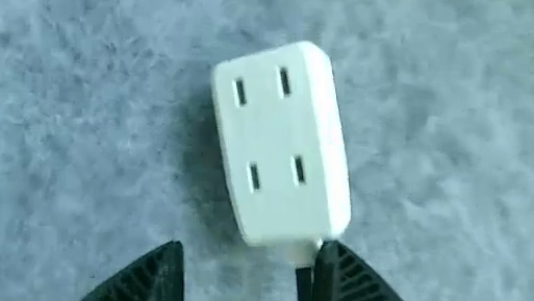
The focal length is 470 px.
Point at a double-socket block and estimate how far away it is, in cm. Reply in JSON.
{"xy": [275, 96], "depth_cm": 11.8}
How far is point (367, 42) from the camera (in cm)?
14.7
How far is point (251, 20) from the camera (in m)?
0.141
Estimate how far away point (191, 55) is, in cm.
13.8
